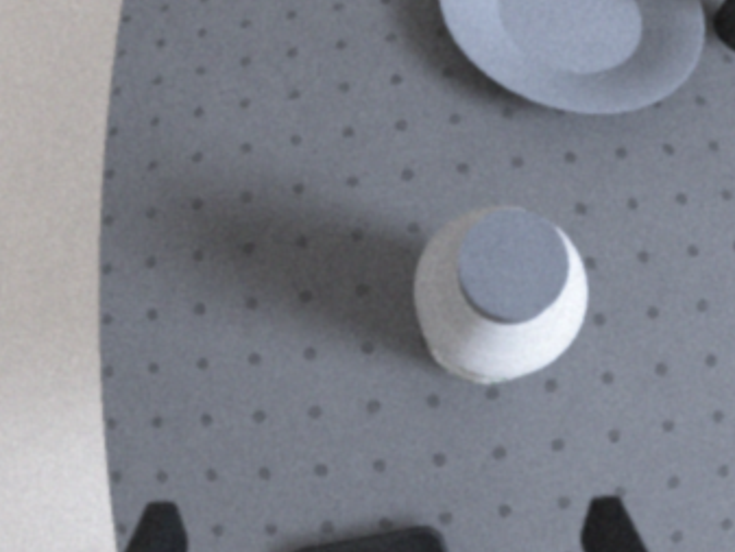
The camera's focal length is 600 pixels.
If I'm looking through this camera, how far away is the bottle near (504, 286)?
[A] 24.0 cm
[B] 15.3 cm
[B] 15.3 cm
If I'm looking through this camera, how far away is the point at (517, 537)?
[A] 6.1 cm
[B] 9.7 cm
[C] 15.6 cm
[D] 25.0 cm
[D] 25.0 cm
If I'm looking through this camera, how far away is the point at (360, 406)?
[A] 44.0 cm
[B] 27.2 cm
[B] 27.2 cm
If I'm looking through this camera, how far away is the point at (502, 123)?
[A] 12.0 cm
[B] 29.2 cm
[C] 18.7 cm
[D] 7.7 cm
[B] 29.2 cm
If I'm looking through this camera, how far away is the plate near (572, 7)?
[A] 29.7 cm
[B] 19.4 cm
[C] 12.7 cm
[A] 29.7 cm
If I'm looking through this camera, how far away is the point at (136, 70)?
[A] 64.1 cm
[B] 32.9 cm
[B] 32.9 cm
